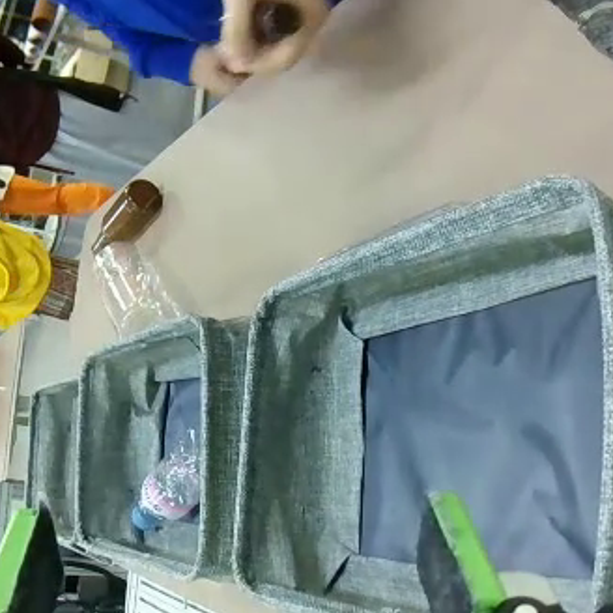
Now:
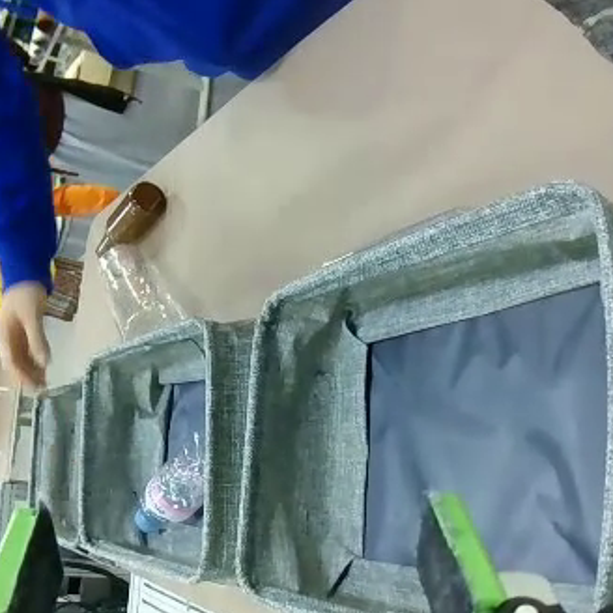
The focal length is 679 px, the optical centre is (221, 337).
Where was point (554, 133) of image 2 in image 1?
[549, 128]
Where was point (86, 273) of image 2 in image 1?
[82, 272]
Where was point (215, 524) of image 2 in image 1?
[212, 521]
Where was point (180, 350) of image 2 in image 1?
[175, 347]
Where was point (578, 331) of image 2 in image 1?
[574, 326]
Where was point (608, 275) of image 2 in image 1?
[604, 269]
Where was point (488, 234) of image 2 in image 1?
[484, 229]
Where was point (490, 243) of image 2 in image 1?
[485, 238]
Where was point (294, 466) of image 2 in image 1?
[290, 462]
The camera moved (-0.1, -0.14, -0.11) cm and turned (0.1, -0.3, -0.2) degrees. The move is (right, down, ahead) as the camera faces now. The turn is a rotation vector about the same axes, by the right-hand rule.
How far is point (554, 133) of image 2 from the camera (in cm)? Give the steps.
Same point in image 1: (549, 128)
Lens distortion: too large to triangulate
Depth by eye ≈ 37.7 cm
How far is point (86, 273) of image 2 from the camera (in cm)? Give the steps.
Same point in image 1: (82, 272)
Lens distortion: small
Without the rotation = (82, 272) rotated by (-0.1, 0.3, 0.2) degrees = (86, 273)
Disparity in x = 86 − 86 = 0 px, too small to triangulate
Depth by eye ≈ 126.2 cm
